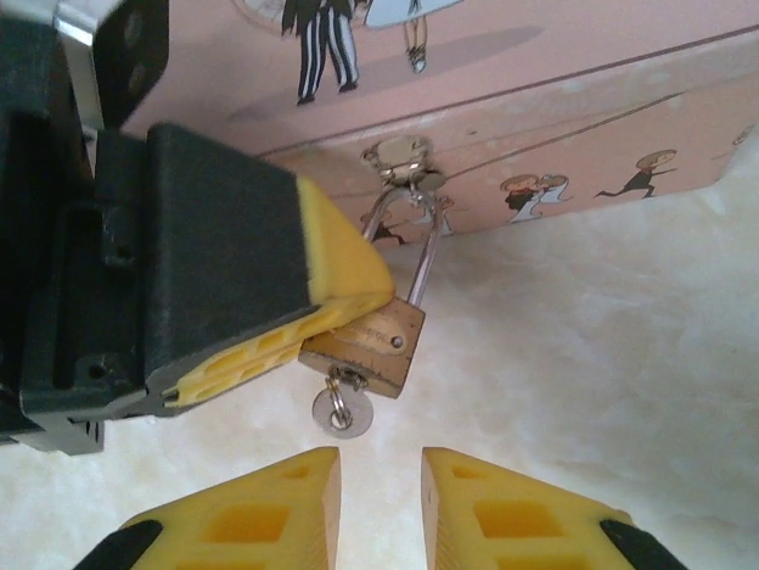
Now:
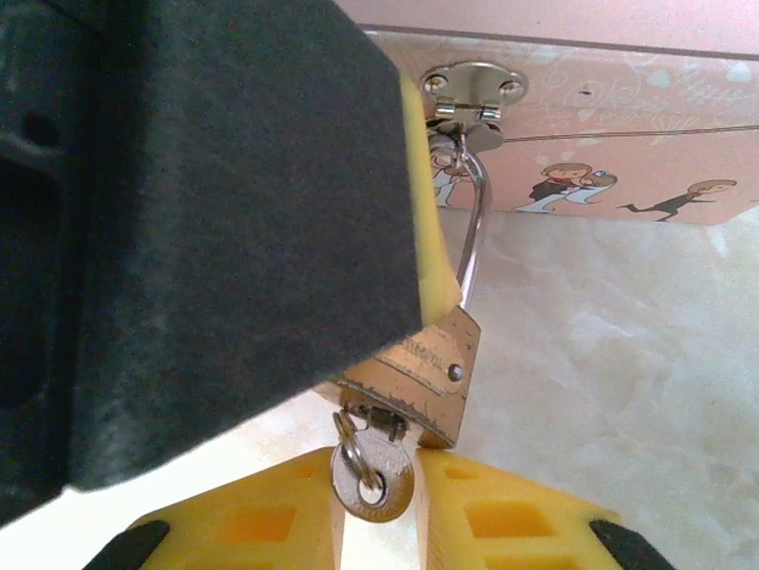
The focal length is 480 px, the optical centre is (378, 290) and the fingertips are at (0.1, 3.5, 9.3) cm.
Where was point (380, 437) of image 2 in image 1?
[348, 389]
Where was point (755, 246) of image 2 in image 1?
[754, 197]
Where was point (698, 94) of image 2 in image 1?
[554, 108]
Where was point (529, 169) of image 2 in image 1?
[489, 190]
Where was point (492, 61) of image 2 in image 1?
[397, 135]
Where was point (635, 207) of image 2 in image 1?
[609, 193]
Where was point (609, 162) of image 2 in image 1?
[546, 167]
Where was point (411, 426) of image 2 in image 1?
[369, 381]
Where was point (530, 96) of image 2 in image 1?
[438, 146]
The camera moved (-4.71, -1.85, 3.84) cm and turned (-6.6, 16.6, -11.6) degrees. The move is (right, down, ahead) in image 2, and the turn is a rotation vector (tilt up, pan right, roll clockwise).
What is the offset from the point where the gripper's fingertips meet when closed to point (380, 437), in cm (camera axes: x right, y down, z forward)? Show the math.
Same point in image 1: (348, 389)
Lens distortion: small
Corrected for the turn = (348, 389) rotated by (6.6, -16.6, 11.6) degrees = (189, 314)
Shift in x = 189 - 380 = -191 px
Pixels from centre = 189 - 378 = -189 px
Depth = (focal length × move right - pixels from centre × move ahead) / shift = (480 × (-4.71) - (-189) × 3.84) / (-191) = (-2260.8 - (-725.76)) / (-191) = -1535.04 / (-191) = 8.0 cm
Right of the camera = (x - centre x) × depth / focal length = (380 - 378) × 8.0 / 480 = 0.0 cm
Down from the camera = (y - centre y) × depth / focal length = (437 - 290) × 8.0 / 480 = 2.5 cm
Offset = (right, down, depth) - fingertips = (0.0, 2.5, 8.0) - (0.1, 3.5, 9.3) = (-0.1, -1.0, -1.3) cm
Would the fingertips close on that exact spot? maybe
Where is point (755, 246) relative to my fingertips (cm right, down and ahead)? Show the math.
Same point in image 1: (754, 197)
Lens distortion: small
Corrected for the turn = (754, 197) rotated by (6.6, -16.6, 11.6) degrees = (586, 213)
Shift in x = 586 - 755 = -169 px
Pixels from centre = 586 - 378 = 208 px
Depth = (focal length × move right - pixels from centre × move ahead) / shift = (480 × (-4.71) - 208 × 3.84) / (-169) = (-2260.8 - 798.72) / (-169) = -3059.52 / (-169) = 18.1 cm
Right of the camera ≈ 14.4 cm
Down from the camera ≈ -1.7 cm
Offset = (right, down, depth) - fingertips = (14.4, -1.7, 18.1) - (0.1, 3.5, 9.3) = (14.3, -5.2, 8.8) cm
Would the fingertips close on that exact spot? no
